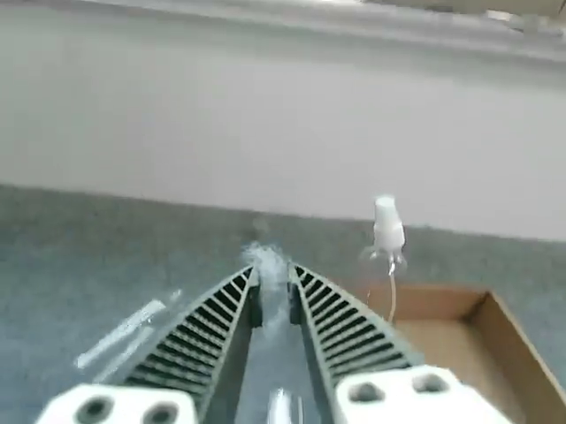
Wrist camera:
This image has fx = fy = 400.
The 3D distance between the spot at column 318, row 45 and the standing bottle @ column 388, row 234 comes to 9.3 inches.
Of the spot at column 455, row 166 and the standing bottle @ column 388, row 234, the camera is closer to the standing bottle @ column 388, row 234.
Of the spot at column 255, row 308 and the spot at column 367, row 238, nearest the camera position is the spot at column 255, row 308.
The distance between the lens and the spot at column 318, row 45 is 17.0 inches.
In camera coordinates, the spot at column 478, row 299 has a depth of 15.1 inches.
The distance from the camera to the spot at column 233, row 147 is 19.3 inches.
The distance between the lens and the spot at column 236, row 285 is 4.9 inches.
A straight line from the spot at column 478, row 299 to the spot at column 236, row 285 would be 13.1 inches long.
